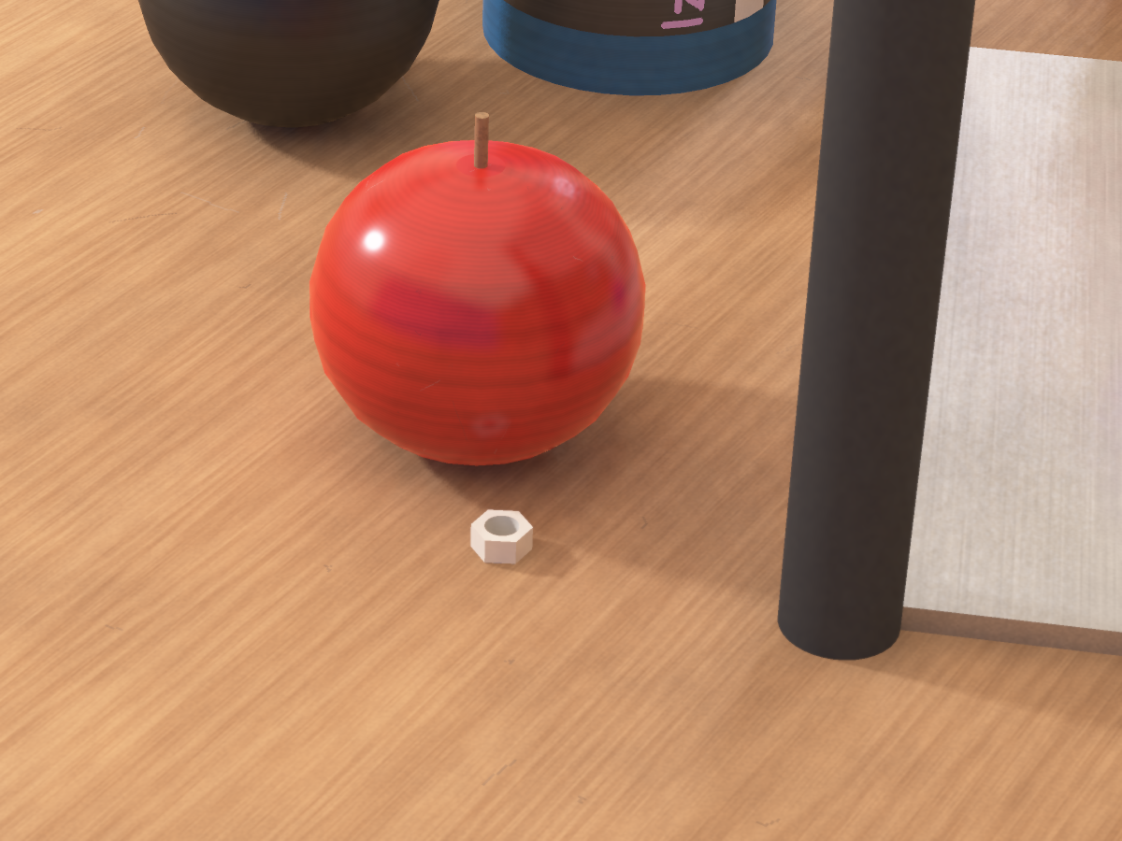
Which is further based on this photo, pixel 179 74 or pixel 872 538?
pixel 179 74

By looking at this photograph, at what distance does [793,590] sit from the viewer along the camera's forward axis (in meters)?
0.523

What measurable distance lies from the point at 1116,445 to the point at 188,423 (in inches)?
6.92

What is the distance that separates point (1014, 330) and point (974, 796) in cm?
14.0

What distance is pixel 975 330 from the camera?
0.609 m

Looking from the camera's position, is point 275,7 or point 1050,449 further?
point 275,7

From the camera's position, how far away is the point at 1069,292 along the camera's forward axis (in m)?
0.623

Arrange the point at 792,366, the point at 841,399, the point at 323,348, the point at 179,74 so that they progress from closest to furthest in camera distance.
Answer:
the point at 841,399 < the point at 323,348 < the point at 792,366 < the point at 179,74

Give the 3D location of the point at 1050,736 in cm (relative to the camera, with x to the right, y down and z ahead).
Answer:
(8.2, 5.3, 50.9)

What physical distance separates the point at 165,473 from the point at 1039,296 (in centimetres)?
18.3

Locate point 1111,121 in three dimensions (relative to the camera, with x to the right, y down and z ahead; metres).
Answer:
(0.124, -0.067, 0.687)

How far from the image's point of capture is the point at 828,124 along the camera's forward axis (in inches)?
18.77

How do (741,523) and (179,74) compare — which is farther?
(179,74)

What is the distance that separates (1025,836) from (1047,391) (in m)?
0.127

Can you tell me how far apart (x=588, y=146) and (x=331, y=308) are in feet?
0.475

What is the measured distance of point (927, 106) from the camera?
468 mm

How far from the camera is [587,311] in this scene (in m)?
0.542

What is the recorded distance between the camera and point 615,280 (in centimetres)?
54.8

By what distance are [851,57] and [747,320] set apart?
156 millimetres

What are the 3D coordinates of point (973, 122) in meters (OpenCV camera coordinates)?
(0.093, -0.067, 0.684)

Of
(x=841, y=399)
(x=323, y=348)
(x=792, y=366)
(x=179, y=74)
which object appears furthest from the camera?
(x=179, y=74)

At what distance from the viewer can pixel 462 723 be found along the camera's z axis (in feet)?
1.663

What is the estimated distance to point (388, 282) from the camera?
1.768 feet
